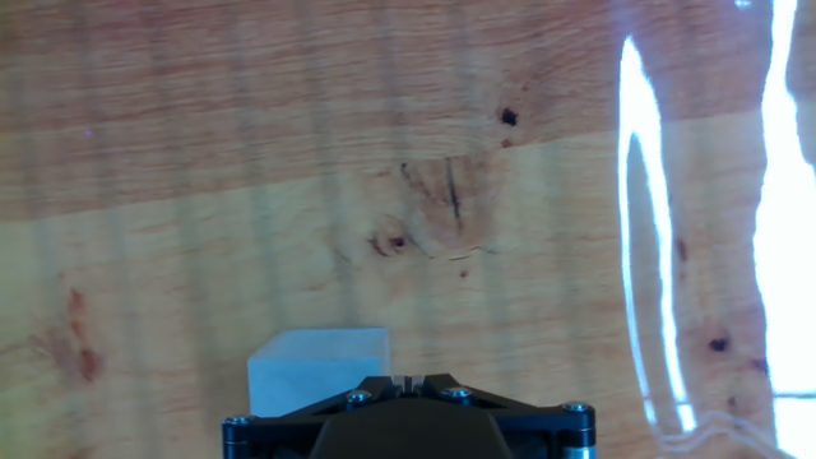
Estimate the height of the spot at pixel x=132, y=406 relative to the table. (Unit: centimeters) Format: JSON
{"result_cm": 0.0}
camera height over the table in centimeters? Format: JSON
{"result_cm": 31.1}
